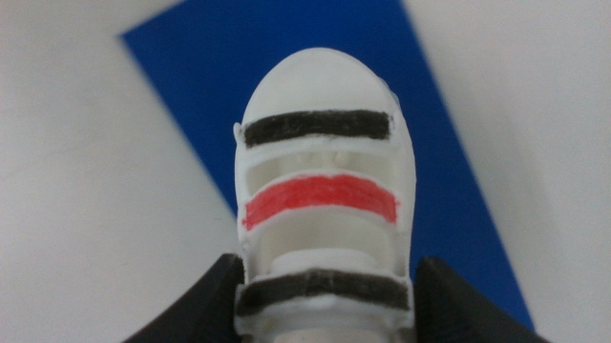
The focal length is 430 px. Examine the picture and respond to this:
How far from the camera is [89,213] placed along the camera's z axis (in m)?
0.189

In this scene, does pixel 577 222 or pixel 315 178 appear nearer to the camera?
pixel 315 178

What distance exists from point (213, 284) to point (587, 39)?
0.564 ft

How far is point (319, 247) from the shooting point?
10.9cm

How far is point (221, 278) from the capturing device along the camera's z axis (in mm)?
98

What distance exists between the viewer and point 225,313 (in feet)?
0.309

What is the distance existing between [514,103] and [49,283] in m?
0.218

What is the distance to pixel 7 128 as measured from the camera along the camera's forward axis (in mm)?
179

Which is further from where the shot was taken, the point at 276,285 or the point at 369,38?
the point at 369,38

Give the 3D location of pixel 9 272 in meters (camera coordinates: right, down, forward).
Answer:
(-0.133, 0.046, 0.195)

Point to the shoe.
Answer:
(320, 191)

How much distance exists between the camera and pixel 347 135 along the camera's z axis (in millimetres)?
118

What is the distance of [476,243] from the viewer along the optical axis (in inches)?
7.78

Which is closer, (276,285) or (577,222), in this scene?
(276,285)

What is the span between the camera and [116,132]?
181mm

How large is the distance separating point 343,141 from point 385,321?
47mm

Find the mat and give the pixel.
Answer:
(220, 66)

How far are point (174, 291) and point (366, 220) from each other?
4.87 inches

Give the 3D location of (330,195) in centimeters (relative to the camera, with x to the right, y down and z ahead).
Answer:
(0.7, 0.6, 11.1)
